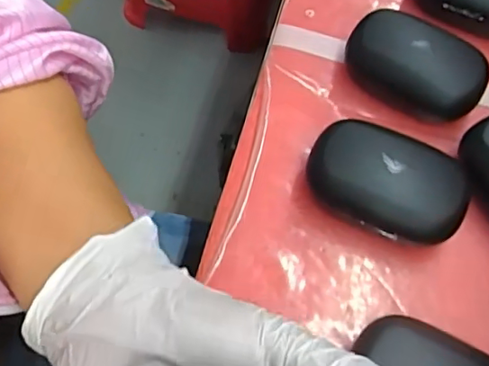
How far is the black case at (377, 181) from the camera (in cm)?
30.6
